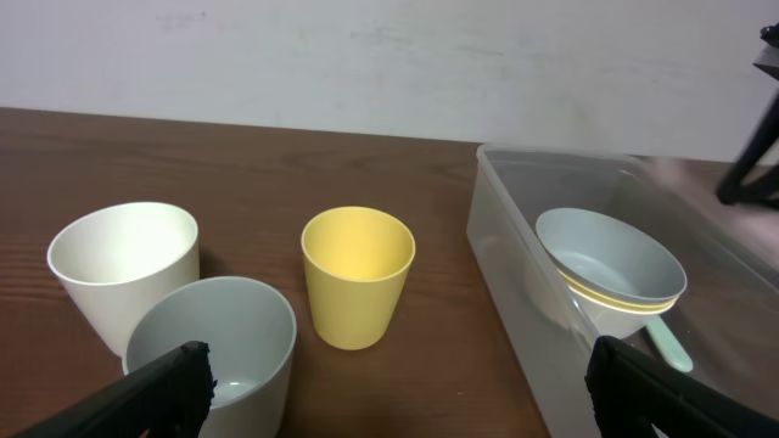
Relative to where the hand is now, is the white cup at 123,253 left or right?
left

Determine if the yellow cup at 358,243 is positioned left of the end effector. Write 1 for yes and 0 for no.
1

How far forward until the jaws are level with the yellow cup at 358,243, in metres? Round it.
0.19

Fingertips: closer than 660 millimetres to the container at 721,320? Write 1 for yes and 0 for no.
1

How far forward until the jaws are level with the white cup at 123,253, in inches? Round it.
6

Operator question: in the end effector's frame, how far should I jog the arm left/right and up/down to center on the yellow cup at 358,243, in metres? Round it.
left by 0.03; down by 0.08

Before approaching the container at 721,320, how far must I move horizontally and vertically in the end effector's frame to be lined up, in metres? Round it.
right by 0.26; down by 0.14

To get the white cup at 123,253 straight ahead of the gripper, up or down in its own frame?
down

